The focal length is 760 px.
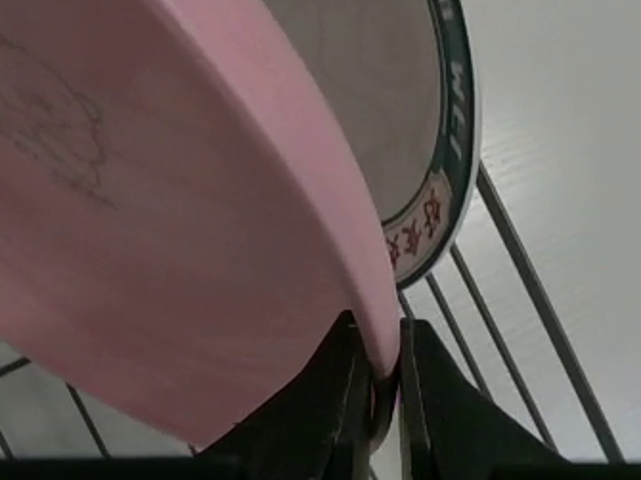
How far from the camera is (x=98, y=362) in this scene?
223mm

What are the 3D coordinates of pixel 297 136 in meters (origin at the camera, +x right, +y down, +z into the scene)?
(-0.003, -0.014, 0.102)

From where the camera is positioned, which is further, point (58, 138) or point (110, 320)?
point (110, 320)

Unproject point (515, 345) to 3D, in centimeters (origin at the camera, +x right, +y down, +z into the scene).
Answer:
(9.5, 5.1, 35.9)

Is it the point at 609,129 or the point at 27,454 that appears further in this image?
the point at 609,129

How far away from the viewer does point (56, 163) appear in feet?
0.605

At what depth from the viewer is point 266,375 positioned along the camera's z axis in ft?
0.632

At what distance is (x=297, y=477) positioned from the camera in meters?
0.074

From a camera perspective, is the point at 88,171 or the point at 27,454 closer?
the point at 88,171

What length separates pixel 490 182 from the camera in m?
0.366

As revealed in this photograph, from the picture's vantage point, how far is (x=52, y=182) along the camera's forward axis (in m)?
0.191

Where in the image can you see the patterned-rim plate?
(341,31)

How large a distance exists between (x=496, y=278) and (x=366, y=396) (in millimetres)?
258

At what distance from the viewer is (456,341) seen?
354mm

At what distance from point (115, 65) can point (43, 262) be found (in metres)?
0.087

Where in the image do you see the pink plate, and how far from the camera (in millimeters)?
(54,104), 168 millimeters

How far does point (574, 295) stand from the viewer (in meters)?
0.367

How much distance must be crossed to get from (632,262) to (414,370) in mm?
304

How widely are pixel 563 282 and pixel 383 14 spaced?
20.6cm
